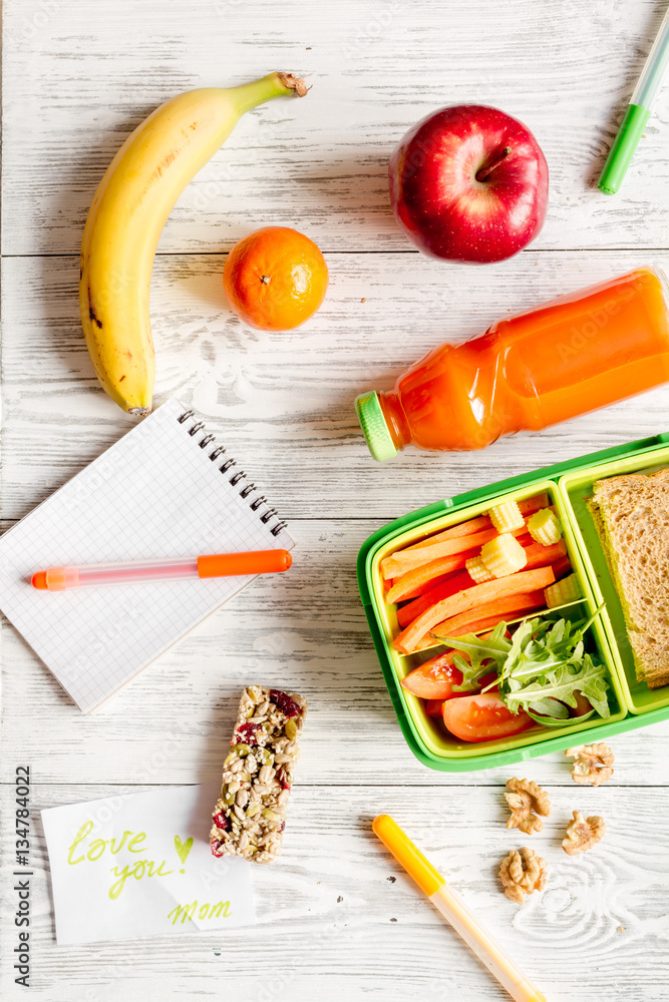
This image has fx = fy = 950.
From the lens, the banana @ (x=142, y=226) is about 47.4 centimetres away.
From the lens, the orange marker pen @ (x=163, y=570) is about 49.0 centimetres away.
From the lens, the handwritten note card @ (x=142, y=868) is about 50.3 centimetres away.
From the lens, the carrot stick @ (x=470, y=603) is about 45.7 centimetres away.
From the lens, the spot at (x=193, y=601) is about 49.7 centimetres away.
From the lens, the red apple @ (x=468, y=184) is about 44.1 centimetres away.
